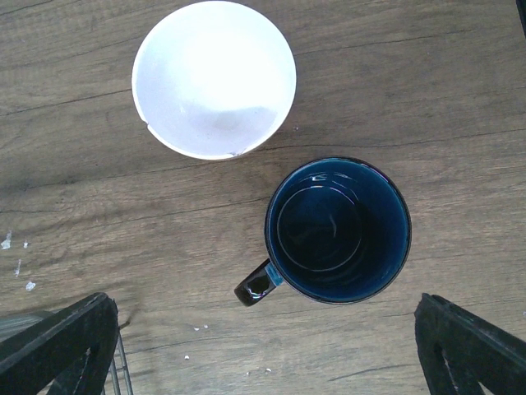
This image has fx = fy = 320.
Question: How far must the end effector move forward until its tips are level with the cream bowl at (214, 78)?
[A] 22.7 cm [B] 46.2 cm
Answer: A

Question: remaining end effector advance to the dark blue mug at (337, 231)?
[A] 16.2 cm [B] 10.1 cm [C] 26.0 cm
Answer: A

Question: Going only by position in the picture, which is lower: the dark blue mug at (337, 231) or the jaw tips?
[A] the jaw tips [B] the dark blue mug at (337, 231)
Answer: A

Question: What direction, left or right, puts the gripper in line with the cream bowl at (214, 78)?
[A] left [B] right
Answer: A

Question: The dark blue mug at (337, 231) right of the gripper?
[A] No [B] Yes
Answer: B

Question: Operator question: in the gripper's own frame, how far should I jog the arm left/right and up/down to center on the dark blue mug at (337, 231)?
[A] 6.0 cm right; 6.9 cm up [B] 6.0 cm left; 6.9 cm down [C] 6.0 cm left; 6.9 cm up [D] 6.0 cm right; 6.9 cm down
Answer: D

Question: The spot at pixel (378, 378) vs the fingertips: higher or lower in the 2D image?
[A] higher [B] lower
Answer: B

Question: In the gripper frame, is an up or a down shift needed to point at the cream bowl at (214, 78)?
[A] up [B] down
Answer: A

